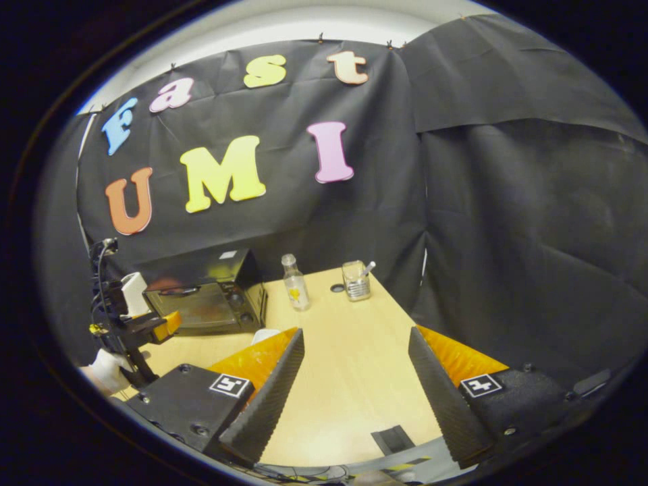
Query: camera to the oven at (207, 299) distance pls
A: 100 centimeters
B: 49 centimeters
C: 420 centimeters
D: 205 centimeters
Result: B
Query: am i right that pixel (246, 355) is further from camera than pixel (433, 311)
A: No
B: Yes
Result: A
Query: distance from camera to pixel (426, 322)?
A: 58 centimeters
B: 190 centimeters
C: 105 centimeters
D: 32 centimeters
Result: C
